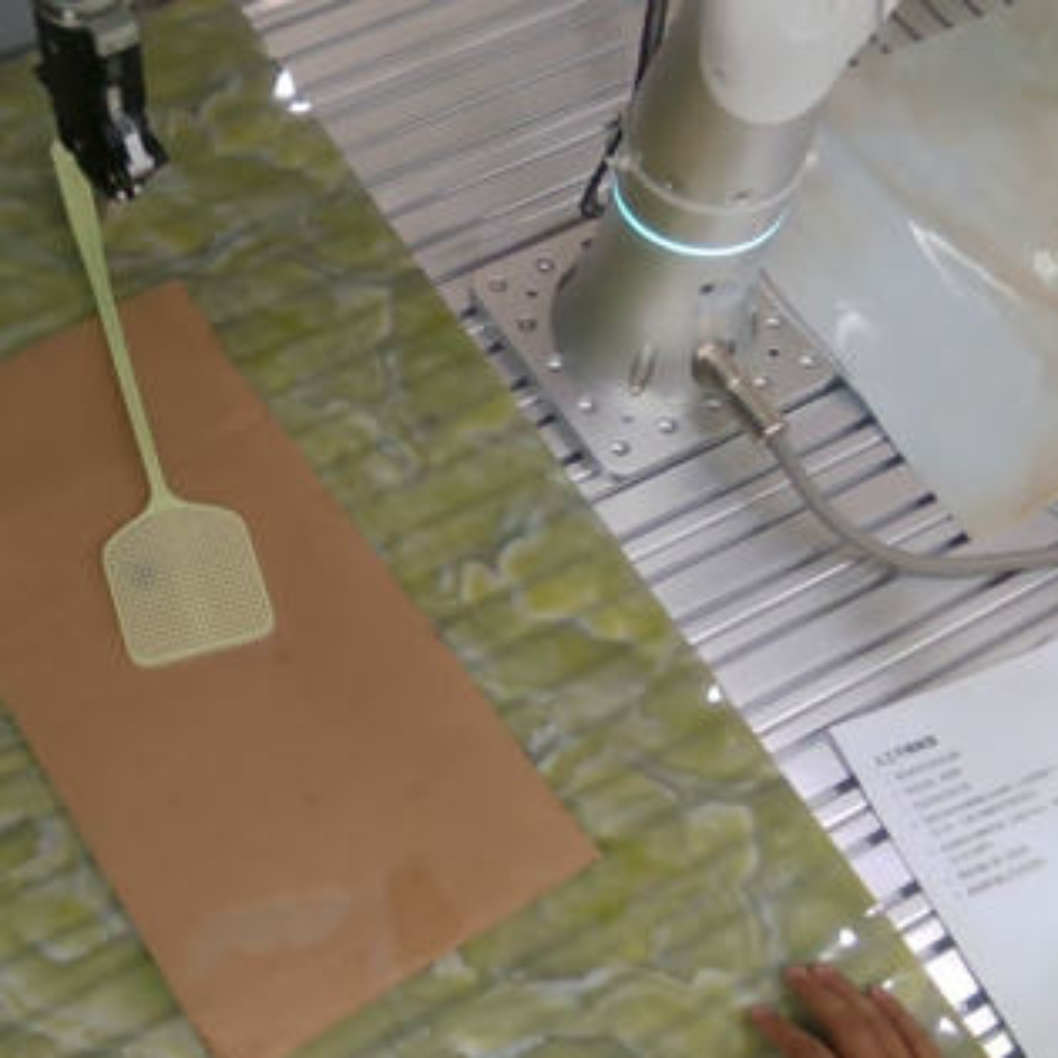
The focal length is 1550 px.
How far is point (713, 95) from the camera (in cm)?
96.9
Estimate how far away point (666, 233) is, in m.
1.08
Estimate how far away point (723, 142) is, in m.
1.00
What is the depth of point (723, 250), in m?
1.08
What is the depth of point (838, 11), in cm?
90.2
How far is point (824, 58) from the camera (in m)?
0.94
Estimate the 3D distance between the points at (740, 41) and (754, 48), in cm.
1.0
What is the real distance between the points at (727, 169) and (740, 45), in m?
0.11
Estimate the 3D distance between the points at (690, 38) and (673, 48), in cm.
2.8
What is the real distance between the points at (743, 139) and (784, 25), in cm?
9.7
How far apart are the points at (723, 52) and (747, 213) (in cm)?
15.0
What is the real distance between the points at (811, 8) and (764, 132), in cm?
10.1
